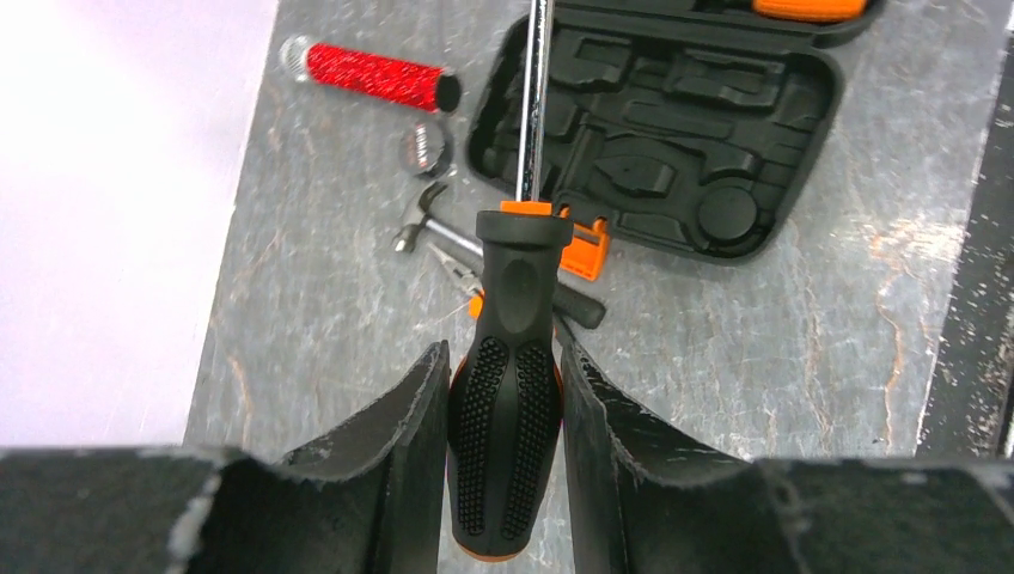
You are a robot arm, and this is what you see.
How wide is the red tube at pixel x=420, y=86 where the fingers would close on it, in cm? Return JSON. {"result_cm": 3.6}
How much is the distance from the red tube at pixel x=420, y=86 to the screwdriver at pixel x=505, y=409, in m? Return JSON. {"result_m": 0.401}
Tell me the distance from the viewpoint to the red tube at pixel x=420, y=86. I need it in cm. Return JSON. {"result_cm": 45.8}
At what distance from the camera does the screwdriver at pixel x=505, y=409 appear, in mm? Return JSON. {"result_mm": 126}
